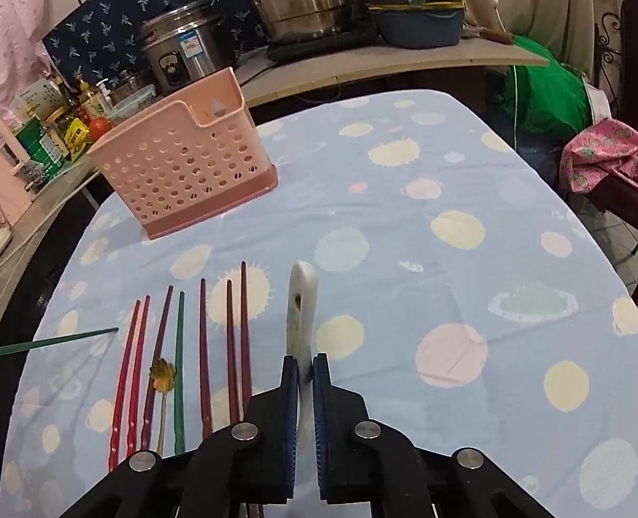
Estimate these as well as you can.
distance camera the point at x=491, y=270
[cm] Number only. 22.8
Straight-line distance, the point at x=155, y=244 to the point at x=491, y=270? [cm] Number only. 37.0
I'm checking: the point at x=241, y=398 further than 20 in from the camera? nope
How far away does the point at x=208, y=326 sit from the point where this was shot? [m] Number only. 0.266
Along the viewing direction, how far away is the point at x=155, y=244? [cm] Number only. 37.9
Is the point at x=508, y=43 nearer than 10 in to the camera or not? nope
